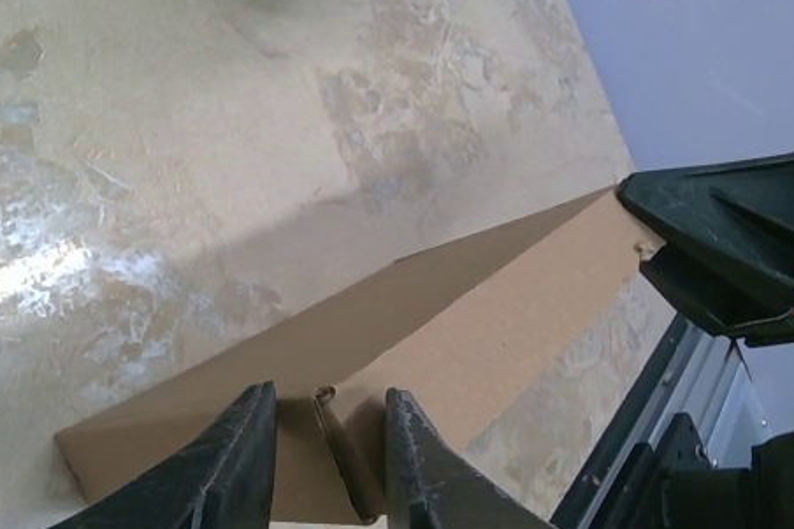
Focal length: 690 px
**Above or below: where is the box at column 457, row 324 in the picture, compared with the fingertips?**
Above

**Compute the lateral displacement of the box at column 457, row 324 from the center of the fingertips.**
Right 1.3 in

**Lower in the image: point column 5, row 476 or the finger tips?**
Point column 5, row 476

